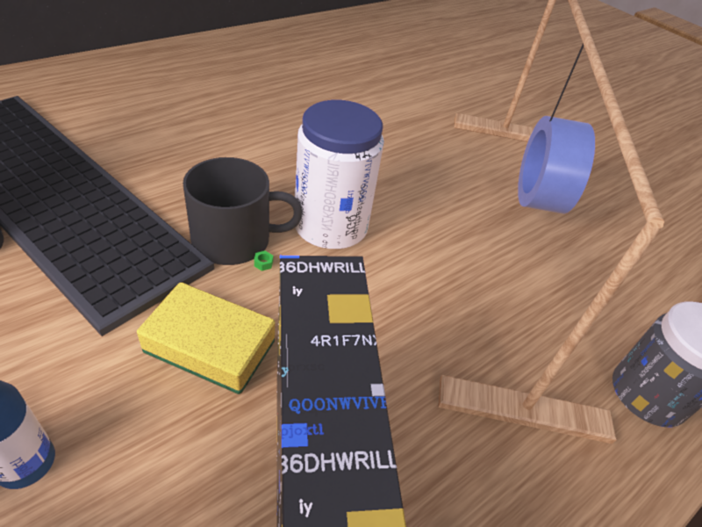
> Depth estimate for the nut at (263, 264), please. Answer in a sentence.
From where the picture was taken, the nut at (263, 264) is about 57.1 cm away.
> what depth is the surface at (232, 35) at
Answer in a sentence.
The range from the camera to the surface at (232, 35) is 97.6 cm.
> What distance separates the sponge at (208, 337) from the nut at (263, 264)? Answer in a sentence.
The sponge at (208, 337) and the nut at (263, 264) are 12.4 cm apart.
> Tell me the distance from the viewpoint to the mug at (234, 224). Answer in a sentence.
Along the camera's viewing axis, the mug at (234, 224) is 53.7 cm out.
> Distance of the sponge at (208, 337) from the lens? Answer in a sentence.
The sponge at (208, 337) sits 47.0 cm from the camera.
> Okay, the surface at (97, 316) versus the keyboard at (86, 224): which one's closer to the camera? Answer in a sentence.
When the surface at (97, 316) and the keyboard at (86, 224) are compared by distance to the camera, the closer is the surface at (97, 316).
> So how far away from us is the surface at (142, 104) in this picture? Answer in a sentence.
The estimated depth of the surface at (142, 104) from the camera is 77.9 cm.
